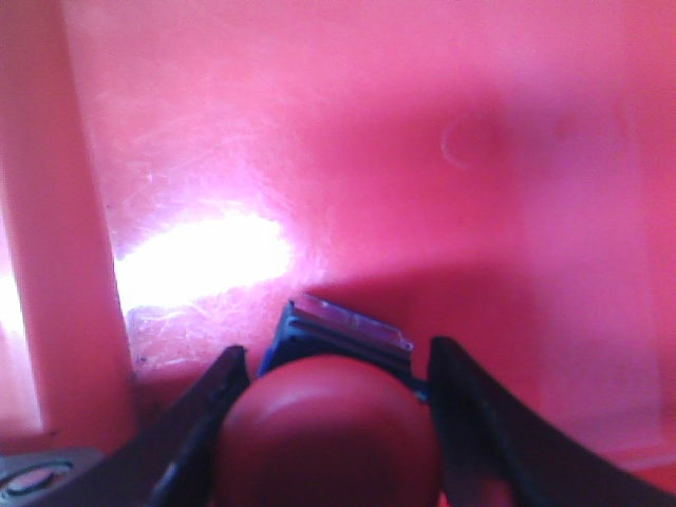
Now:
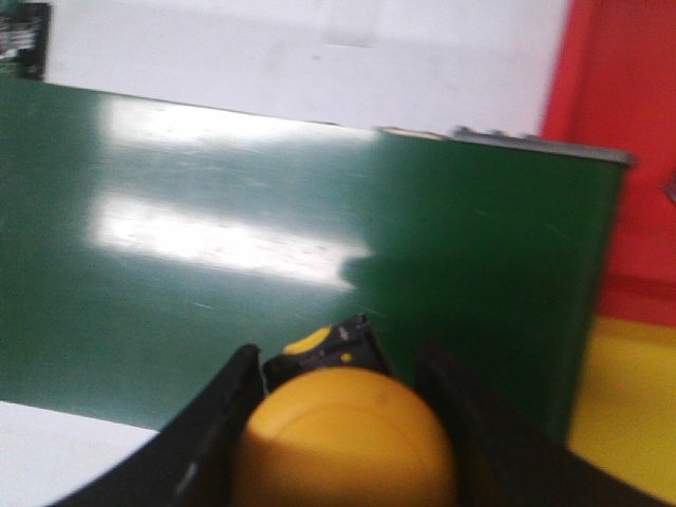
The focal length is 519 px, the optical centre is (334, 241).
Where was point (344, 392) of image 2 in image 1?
moved
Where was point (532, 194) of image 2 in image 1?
out of view
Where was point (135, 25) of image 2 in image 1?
out of view
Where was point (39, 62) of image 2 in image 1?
out of view
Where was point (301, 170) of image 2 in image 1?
out of view
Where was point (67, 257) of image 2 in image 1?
out of view
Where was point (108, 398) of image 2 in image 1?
out of view
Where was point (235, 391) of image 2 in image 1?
on the gripper
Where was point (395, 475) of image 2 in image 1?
moved
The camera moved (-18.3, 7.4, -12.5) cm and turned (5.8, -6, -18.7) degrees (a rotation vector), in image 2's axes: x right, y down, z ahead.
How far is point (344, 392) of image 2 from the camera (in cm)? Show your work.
In image 1: it moved, so can't triangulate
Depth ≈ 8.6 cm
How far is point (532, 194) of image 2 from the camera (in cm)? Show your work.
In image 1: out of view, so can't triangulate
Depth ≈ 22.1 cm
